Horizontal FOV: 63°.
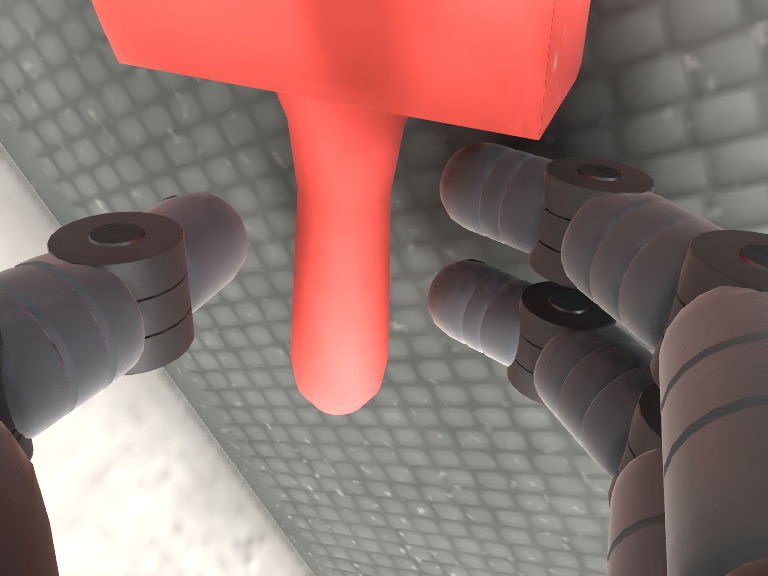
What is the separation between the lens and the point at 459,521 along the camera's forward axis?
26.9cm

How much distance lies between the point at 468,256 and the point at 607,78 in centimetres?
6.4

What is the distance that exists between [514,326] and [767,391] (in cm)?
7.8

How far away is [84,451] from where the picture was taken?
275 mm

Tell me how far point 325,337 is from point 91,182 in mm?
144

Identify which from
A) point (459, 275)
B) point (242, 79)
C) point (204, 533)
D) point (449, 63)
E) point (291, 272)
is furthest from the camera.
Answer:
point (204, 533)

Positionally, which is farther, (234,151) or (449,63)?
(234,151)

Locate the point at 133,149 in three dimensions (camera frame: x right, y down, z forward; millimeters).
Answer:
(-87, -48, 220)

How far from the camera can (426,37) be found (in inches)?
3.46

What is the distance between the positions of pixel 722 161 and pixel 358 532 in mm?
246

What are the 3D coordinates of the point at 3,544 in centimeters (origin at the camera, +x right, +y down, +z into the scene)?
(-3.8, 2.6, 6.3)

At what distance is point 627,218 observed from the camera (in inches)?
4.33

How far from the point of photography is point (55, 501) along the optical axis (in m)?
0.262

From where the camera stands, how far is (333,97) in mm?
110

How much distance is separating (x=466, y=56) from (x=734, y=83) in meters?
0.073

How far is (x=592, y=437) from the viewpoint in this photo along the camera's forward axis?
0.119m

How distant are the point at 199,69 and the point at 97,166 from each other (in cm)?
13.8

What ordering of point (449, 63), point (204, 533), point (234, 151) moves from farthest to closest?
point (204, 533) > point (234, 151) > point (449, 63)

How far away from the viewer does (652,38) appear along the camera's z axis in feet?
0.432

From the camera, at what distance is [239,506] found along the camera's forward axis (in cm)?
34.0

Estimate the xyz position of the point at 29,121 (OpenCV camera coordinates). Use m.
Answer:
(-0.133, -0.062, 0.236)

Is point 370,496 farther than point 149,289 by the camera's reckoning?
Yes
